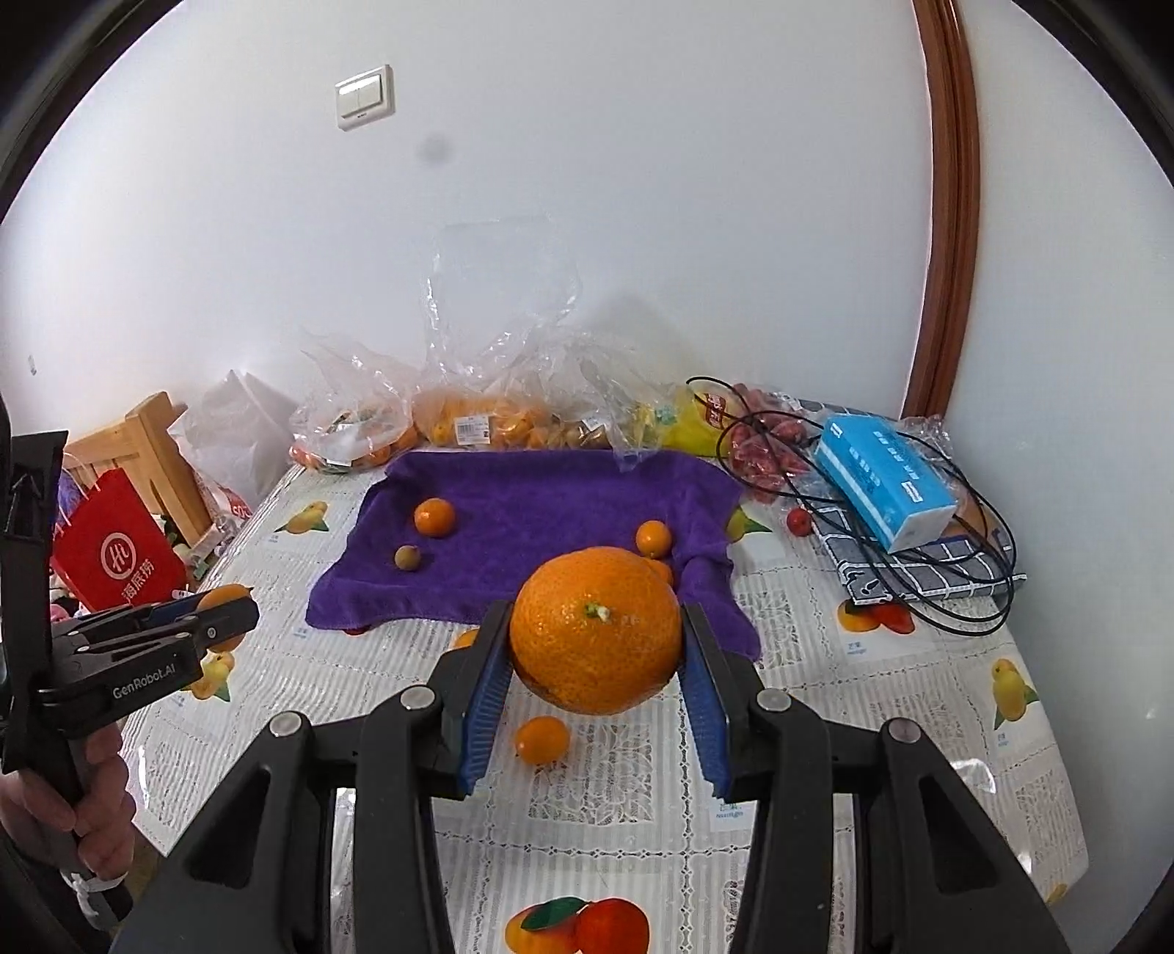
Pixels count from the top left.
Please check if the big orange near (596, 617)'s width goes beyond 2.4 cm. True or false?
True.

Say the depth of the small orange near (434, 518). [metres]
0.43 m.

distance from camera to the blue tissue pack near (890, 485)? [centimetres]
36 cm.

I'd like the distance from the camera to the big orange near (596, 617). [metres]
0.10 m.

